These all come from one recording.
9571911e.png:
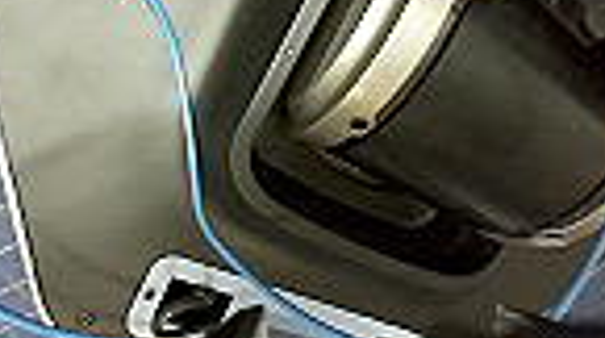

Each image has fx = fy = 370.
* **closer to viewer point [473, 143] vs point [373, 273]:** point [473, 143]
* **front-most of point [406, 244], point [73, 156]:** point [73, 156]
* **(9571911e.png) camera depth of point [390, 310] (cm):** 28.2
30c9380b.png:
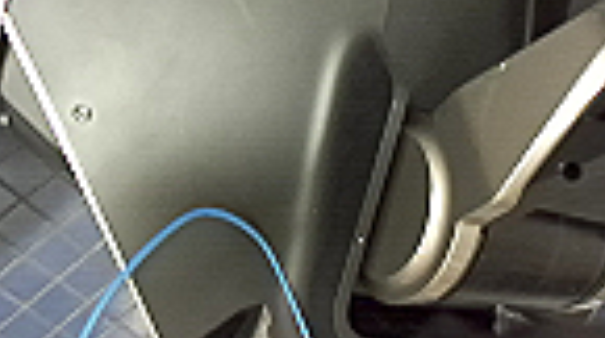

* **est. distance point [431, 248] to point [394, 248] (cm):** 3.0
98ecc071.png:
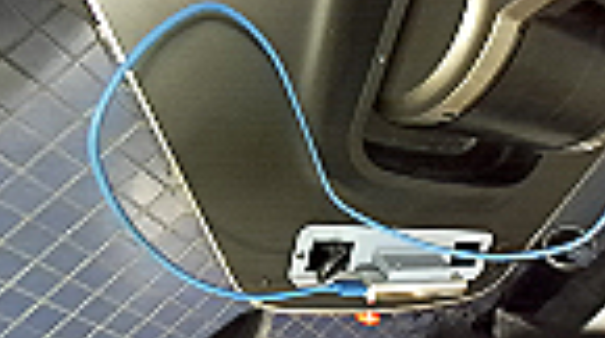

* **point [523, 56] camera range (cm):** 19.7
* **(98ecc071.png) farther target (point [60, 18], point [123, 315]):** point [123, 315]
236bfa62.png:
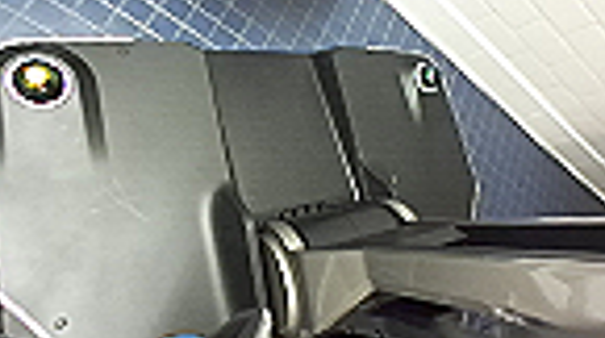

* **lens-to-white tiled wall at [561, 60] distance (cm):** 101.8
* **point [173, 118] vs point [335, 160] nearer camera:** point [173, 118]
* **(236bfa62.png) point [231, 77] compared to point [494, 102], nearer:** point [231, 77]
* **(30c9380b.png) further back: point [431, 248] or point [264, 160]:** point [264, 160]
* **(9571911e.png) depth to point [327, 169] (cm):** 28.5
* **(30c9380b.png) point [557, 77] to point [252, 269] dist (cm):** 21.4
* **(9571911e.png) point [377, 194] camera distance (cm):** 30.3
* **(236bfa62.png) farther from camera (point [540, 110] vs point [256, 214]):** point [540, 110]
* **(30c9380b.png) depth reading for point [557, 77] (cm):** 17.6
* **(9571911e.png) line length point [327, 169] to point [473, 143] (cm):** 13.6
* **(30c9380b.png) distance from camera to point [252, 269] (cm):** 26.4
